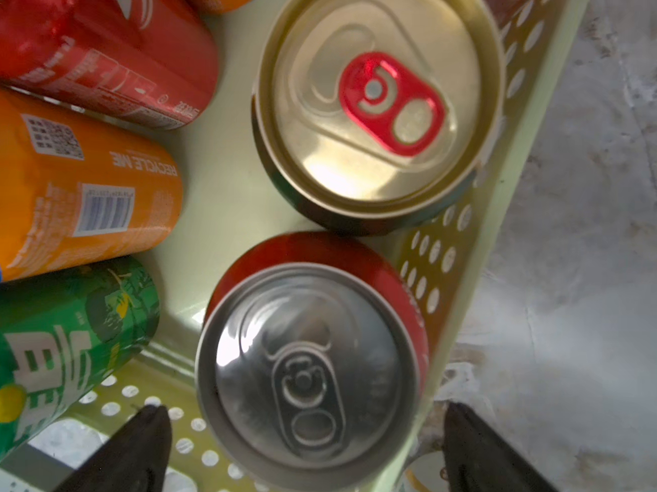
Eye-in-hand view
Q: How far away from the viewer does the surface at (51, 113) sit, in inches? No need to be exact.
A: 4 inches
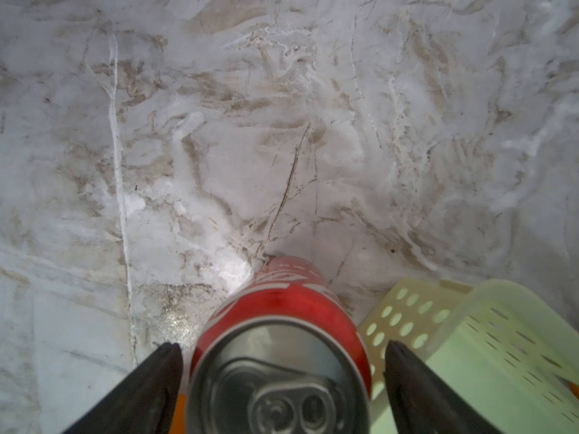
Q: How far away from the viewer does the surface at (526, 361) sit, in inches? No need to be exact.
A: 5 inches
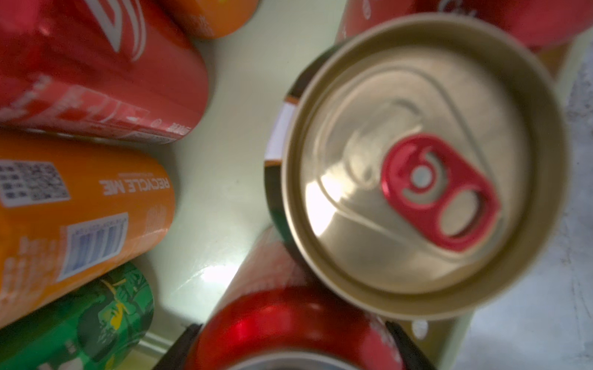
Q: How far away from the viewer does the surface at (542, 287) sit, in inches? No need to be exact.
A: 7 inches
